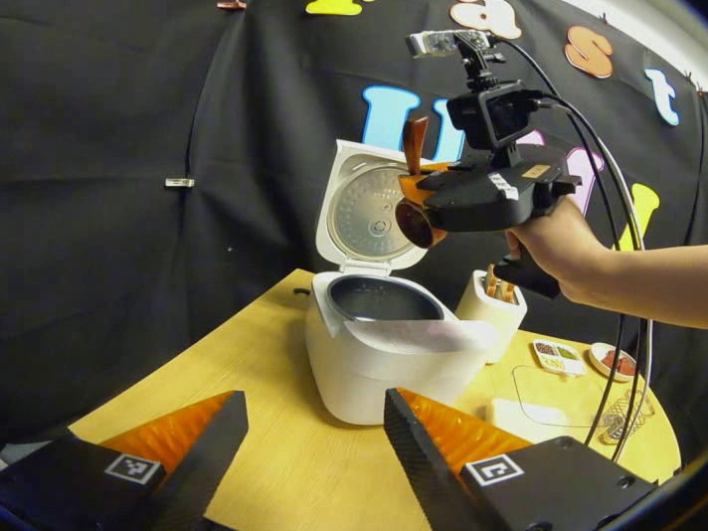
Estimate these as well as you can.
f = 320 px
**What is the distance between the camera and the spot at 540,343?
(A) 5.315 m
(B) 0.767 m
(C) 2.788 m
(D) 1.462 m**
(B) 0.767 m

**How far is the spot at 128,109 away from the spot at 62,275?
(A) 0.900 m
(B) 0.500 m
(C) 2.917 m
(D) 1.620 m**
(B) 0.500 m

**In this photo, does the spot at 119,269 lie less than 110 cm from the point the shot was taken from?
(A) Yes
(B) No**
(A) Yes

